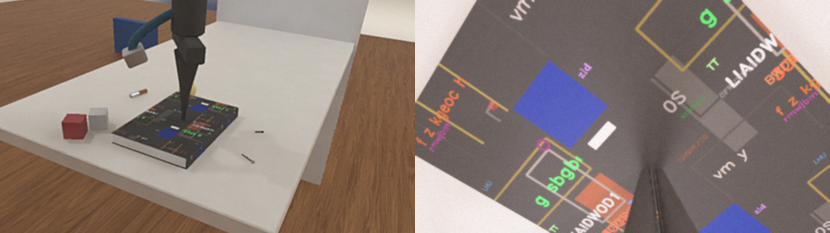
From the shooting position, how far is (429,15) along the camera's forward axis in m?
0.126

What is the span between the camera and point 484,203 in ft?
0.549

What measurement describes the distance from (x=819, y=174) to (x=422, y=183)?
0.708 feet

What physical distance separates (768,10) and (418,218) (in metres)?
0.226

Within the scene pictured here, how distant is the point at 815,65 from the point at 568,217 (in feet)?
0.485

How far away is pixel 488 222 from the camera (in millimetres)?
173

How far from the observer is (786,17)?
129 mm

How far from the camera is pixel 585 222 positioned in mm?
149

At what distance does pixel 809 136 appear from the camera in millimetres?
131

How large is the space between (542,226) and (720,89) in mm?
114

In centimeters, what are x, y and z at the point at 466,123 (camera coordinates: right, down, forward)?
(-7.0, 0.3, 12.5)

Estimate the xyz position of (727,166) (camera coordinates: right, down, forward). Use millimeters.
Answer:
(52, 24, 137)

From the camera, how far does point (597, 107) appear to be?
0.123 m

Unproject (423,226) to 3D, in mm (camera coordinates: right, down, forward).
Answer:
(-124, 69, 173)

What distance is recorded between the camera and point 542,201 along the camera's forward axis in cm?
14.3

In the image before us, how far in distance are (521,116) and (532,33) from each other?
37 millimetres

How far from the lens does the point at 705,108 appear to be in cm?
12.4
